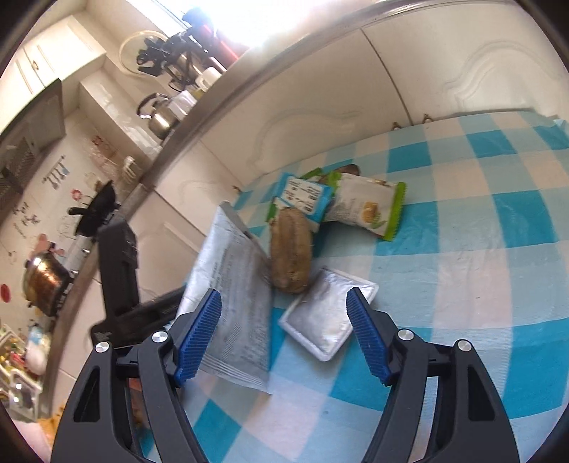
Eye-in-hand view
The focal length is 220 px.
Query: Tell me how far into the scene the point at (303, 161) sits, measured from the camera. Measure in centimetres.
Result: 38.5 cm
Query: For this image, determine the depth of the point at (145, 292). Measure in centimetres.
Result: 67.3 cm
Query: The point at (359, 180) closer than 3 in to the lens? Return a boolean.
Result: false
